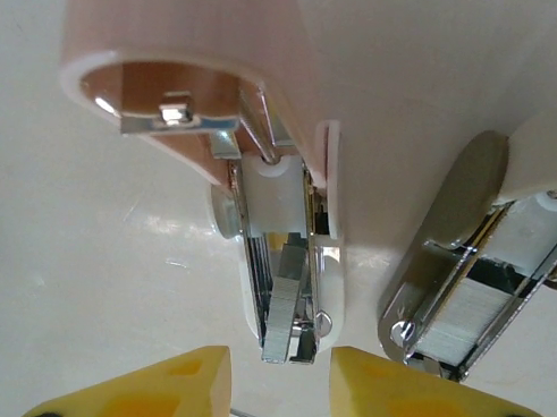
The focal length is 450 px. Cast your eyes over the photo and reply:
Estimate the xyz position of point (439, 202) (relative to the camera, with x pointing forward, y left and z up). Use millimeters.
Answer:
(104, -37, 1)

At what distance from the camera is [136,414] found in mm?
72

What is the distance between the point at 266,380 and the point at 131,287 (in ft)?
0.167

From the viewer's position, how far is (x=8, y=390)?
16.4 cm

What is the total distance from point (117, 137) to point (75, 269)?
0.047 meters

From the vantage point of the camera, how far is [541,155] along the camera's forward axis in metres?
0.071

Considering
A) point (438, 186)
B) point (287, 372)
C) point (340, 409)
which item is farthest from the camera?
point (287, 372)

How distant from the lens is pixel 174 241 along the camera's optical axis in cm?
12.6

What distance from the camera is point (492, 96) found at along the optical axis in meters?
0.097

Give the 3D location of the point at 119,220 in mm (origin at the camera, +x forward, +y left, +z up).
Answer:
(126, 45, -3)

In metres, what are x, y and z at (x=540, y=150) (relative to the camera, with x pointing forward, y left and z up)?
(0.072, -0.043, 0.010)

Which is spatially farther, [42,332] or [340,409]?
[42,332]

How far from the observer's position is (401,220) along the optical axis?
0.112m

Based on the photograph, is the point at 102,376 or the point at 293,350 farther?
the point at 102,376

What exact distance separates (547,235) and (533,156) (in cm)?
2.1

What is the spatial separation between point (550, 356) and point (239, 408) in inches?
3.70

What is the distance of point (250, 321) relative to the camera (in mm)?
125

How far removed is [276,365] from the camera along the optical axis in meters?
0.137

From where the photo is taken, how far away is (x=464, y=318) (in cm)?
10.0

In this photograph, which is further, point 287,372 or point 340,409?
point 287,372

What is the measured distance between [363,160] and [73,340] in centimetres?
11.3

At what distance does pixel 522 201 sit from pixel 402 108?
33 mm

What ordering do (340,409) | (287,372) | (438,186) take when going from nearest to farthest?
(340,409)
(438,186)
(287,372)
